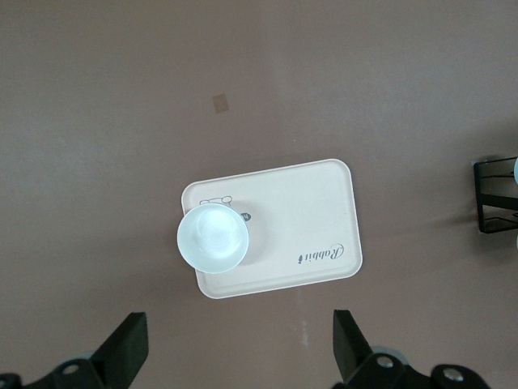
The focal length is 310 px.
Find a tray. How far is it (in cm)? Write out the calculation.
Location: (297, 210)
Opposite edges: (263, 171), (283, 288)
Size in the image = √((283 − 263)² + (288 − 171)²) = 119 px
Physical size ≈ 22.0 cm
Depth = focal length × physical size / size in the image = 310 × 22.0 / 119 = 57.3 cm
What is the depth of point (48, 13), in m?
0.536
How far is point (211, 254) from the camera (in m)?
0.560
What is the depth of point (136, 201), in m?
0.571
